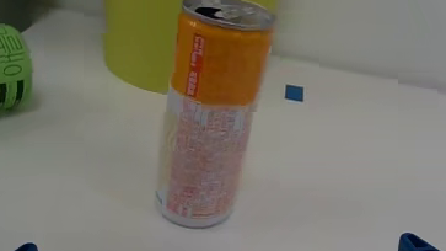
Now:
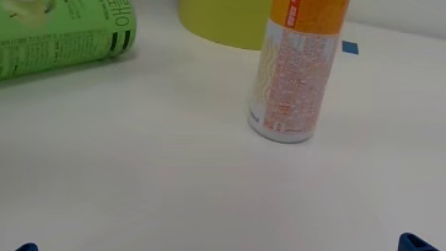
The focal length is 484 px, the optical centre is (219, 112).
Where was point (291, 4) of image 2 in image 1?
[191, 69]
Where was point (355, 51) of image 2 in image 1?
[300, 97]
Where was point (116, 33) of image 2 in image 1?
[4, 85]
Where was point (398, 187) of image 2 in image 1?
out of view
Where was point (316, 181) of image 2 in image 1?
out of view
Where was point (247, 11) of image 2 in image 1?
[173, 55]
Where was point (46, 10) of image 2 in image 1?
out of view
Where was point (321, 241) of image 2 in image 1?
out of view
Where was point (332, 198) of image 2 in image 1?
out of view
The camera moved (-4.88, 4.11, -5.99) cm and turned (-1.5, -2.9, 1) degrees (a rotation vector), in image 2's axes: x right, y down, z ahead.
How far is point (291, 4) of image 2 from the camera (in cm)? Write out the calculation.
Match in image 1: (191, 69)
Lens distortion: small
Corrected for the turn = (191, 69) rotated by (1.5, 2.9, -1) degrees = (215, 57)
Shift in x = 215 - 291 = -76 px
Pixels from centre = 215 - 219 = -4 px
Depth = (focal length × move right - pixels from centre × move ahead) / shift = (484 × (-4.88) - (-4) × (-5.99)) / (-76) = (-2361.92 - 23.96) / (-76) = -2385.88 / (-76) = 31.4 cm
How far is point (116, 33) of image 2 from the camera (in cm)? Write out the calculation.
Match in image 1: (4, 85)
Lens distortion: small
Corrected for the turn = (4, 85) rotated by (1.5, 2.9, -1) degrees = (32, 76)
Shift in x = 32 - 116 = -84 px
Pixels from centre = 32 - 219 = -187 px
Depth = (focal length × move right - pixels from centre × move ahead) / shift = (484 × (-4.88) - (-187) × (-5.99)) / (-84) = (-2361.92 - 1120.13) / (-84) = -3482.05 / (-84) = 41.5 cm
